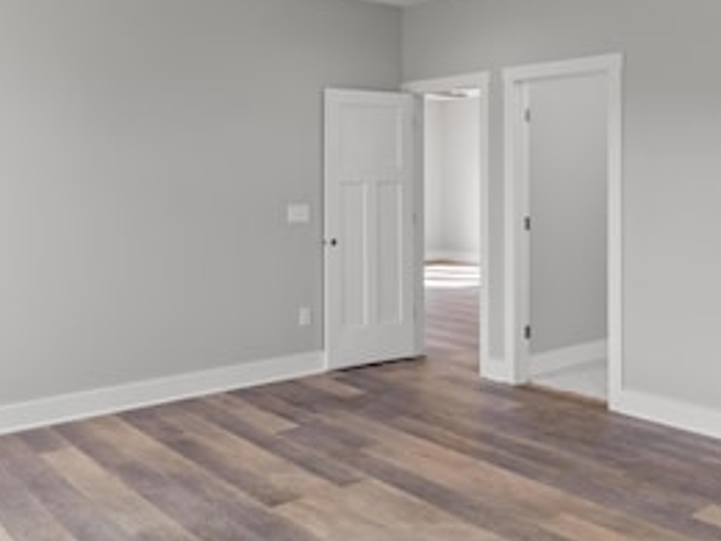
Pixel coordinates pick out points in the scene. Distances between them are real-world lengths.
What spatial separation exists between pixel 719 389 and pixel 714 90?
65.0 inches

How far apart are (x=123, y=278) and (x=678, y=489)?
340 centimetres

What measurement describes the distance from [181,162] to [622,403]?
125 inches

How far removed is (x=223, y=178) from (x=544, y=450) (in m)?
2.75

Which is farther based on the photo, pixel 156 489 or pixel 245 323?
pixel 245 323

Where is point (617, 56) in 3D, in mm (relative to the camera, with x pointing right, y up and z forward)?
(1575, 1311, 4828)

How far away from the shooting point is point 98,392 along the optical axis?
207 inches

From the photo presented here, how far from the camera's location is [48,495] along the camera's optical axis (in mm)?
3973

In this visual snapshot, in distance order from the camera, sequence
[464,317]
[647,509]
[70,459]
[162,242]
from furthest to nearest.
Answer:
[464,317] > [162,242] > [70,459] > [647,509]

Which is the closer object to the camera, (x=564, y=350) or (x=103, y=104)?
(x=103, y=104)

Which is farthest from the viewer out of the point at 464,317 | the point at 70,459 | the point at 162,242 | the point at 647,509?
the point at 464,317

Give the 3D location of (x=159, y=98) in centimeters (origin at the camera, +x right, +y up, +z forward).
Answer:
(-127, 112, 530)

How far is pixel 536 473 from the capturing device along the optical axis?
4.07 metres

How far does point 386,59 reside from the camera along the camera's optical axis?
6.35m

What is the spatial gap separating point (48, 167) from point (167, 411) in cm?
163

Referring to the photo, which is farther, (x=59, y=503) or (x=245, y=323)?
(x=245, y=323)

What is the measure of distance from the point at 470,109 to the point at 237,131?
799 cm

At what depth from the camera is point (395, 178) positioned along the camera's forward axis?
6414mm

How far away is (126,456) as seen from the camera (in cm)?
448

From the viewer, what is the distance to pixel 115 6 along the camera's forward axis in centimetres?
506

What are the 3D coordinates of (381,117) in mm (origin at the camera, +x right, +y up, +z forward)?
(174, 1193, 6291)

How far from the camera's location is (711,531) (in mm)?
3348

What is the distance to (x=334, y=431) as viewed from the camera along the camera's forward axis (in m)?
4.82
